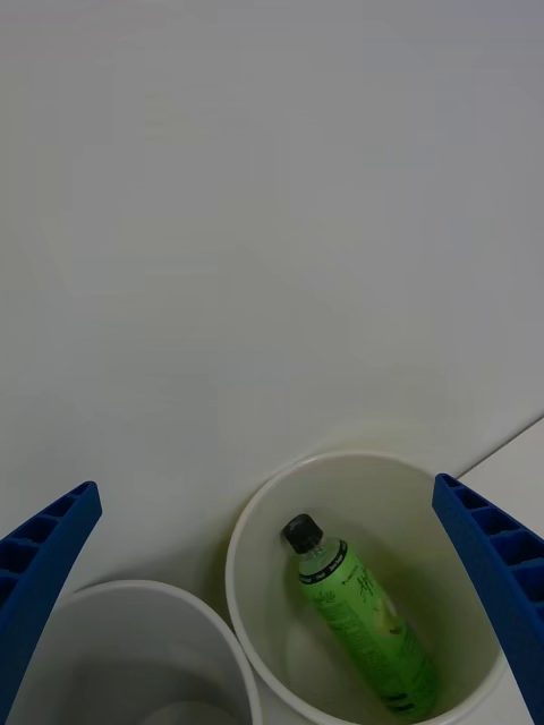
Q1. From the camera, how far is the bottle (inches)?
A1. about 15.0 inches

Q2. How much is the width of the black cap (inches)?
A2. about 1.2 inches

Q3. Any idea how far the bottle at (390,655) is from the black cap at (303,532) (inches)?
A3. about 4.9 inches

